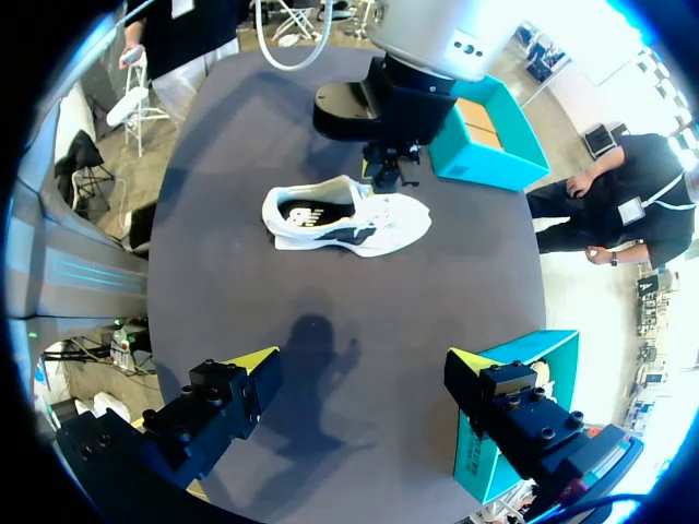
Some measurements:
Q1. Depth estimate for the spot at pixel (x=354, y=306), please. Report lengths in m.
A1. That's 0.402 meters.

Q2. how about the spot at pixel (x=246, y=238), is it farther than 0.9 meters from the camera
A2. no

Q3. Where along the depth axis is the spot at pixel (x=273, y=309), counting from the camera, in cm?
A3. Approximately 37.1 centimeters.

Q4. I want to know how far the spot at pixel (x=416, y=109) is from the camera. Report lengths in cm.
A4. Approximately 14.9 centimeters.

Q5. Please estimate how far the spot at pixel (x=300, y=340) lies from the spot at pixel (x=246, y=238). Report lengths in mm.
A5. ~208 millimeters

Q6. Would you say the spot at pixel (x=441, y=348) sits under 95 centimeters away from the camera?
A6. yes

